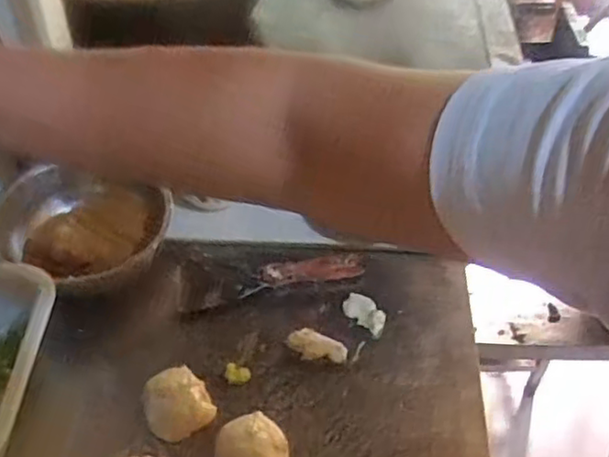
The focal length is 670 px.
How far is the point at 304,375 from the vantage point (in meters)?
0.712

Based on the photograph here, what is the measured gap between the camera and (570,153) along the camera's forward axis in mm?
263

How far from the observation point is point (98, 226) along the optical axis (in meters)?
0.845

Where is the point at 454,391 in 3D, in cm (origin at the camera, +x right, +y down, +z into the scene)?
(15.6, 16.9, 67.0)

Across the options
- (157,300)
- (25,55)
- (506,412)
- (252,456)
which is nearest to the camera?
(25,55)

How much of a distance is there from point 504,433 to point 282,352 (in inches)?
43.42

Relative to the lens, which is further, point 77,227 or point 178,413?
point 77,227

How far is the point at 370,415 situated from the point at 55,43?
615mm

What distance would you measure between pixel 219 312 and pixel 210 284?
37mm

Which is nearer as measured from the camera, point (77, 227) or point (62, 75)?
point (62, 75)

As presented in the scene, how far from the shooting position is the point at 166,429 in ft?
2.272

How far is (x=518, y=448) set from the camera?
162.6cm

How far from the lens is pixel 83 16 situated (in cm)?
94.3

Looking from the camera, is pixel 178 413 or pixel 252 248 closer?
pixel 178 413

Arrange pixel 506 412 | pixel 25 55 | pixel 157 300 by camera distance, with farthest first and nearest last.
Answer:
1. pixel 506 412
2. pixel 157 300
3. pixel 25 55

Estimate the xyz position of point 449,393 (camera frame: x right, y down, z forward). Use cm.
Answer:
(15.1, 17.1, 67.0)

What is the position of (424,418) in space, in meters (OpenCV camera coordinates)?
(0.123, 0.196, 0.661)

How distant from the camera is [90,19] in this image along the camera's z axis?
943 millimetres

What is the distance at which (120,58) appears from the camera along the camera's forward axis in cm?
40.7

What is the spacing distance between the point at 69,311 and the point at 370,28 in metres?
0.635

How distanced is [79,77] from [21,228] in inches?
17.98

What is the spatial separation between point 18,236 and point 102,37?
31.2 cm

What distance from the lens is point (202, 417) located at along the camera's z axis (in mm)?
693
